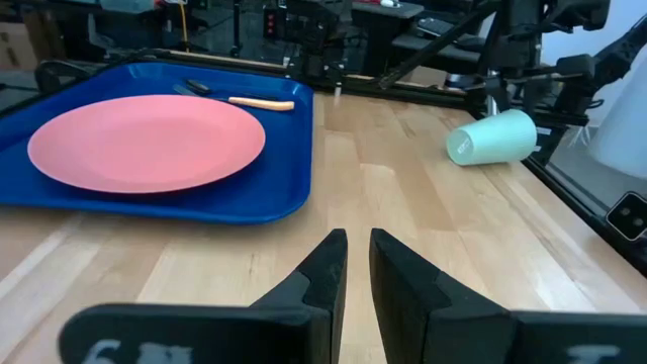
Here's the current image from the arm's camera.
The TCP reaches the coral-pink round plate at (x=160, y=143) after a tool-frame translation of 23 cm to the left, 4 cm down and 32 cm forward.
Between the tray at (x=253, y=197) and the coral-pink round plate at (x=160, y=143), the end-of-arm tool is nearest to the tray.
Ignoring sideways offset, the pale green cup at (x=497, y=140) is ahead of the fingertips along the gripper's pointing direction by 38 cm.
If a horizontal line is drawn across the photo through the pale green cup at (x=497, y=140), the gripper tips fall below it.
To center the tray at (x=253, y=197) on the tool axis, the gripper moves 9 cm to the left and 8 cm down.
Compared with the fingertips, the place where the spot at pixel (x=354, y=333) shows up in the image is lower.
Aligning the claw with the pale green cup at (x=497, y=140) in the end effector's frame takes 24 cm to the right and 4 cm down.
